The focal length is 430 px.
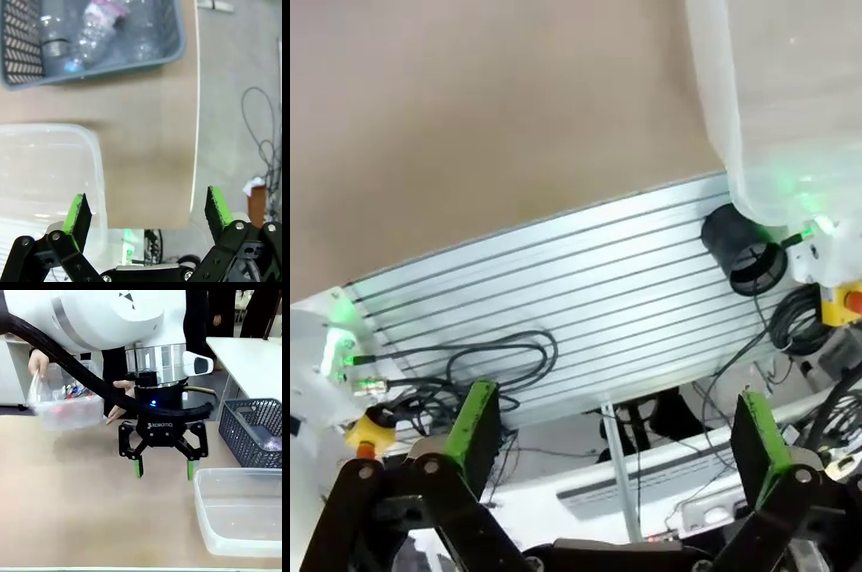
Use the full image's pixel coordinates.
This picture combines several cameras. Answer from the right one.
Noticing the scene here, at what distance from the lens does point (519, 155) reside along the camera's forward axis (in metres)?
0.326

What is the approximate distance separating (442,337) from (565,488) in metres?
0.374

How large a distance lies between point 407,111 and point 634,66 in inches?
6.79

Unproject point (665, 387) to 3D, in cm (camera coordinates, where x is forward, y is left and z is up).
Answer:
(77.3, -16.3, -18.8)

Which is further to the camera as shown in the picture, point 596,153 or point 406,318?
point 406,318

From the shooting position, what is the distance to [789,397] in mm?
778

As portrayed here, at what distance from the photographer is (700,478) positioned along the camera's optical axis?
0.806 m

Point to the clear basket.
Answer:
(832, 109)

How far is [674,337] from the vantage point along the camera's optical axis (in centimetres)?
69.7

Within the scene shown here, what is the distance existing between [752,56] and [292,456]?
2.046 ft

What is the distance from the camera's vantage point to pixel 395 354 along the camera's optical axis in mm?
596

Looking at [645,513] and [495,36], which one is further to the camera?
[645,513]

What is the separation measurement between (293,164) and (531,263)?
0.334 m

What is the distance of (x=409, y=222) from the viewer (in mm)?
347

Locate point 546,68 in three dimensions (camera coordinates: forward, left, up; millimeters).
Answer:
(285, 22, 157)

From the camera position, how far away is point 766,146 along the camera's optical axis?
1.133ft

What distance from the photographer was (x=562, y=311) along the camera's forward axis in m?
0.626

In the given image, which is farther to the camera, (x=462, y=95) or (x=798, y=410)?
(x=798, y=410)
